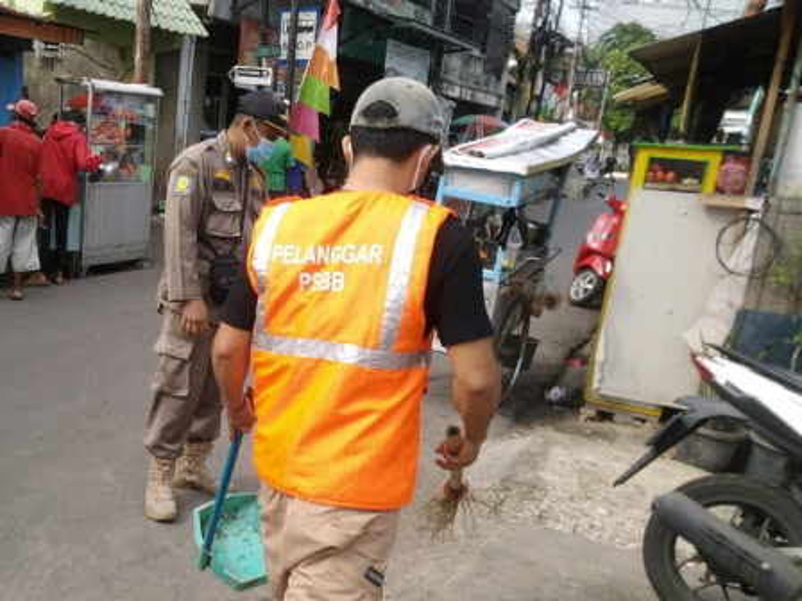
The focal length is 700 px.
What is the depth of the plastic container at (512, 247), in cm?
501.6
